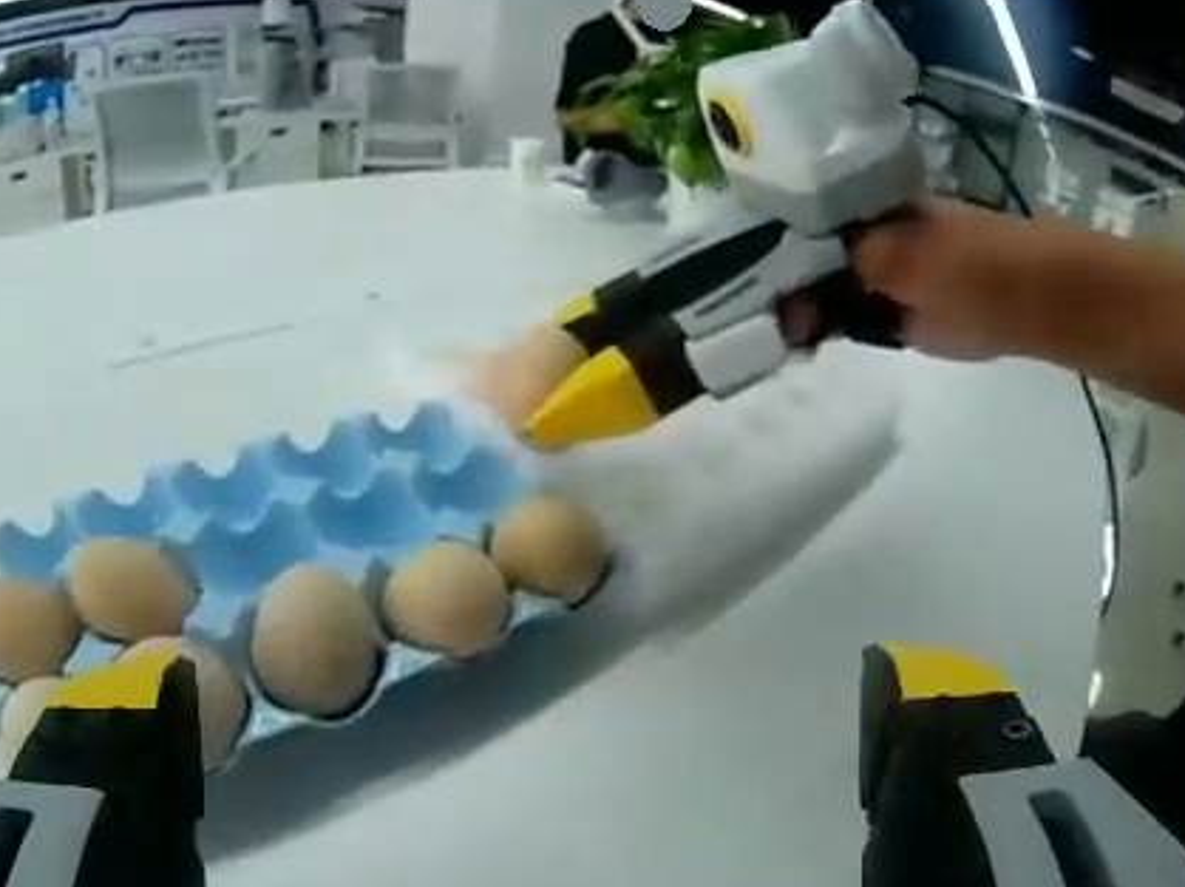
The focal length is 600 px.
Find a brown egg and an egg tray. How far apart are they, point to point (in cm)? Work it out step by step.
Brown egg: pixel (446, 602), depth ≈ 17.6 cm
Egg tray: pixel (350, 503), depth ≈ 24.1 cm
Gap in the image plane ≈ 5.1 cm
Depth gap = 24.1 − 17.6 = 6.5 cm
Straight-line distance = √(gap in the image plane² + depth gap²) = √(5.1² + 6.5²) = 8.3 cm
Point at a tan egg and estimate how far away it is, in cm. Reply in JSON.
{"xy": [313, 650], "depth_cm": 15.5}
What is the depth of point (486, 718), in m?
0.189
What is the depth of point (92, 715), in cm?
6.5
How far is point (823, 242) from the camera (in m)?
0.187
